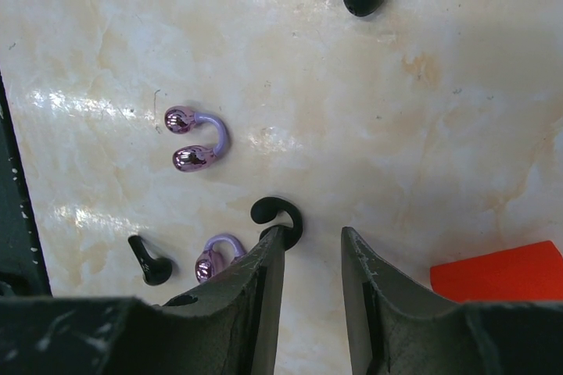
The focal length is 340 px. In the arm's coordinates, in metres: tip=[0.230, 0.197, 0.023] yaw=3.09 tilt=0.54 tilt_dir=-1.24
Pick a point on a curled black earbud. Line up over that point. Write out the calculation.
Curled black earbud: pixel (265, 209)
Where the gripper would land: (318, 223)
Error right in the picture: about -0.024 m
Error up in the picture: about 0.008 m
Picture right, in the arm's axes = (cos(yaw), sin(yaw)) = (cos(3.09), sin(3.09)) = (-0.999, 0.052)
Picture up, in the arm's axes = (-sin(yaw), cos(yaw)) = (-0.052, -0.999)
Move = error right * picture right + error up * picture up = -0.024 * (-0.999, 0.052) + 0.008 * (-0.052, -0.999) = (0.024, -0.009) m
Goal = tip + move = (0.230, 0.197) + (0.024, -0.009) = (0.254, 0.188) m
Length of the move = sqrt(0.024^2 + (-0.009)^2) = 0.026 m
Lined up already (within 0.02 m)? 0.026 >= 0.02, so no
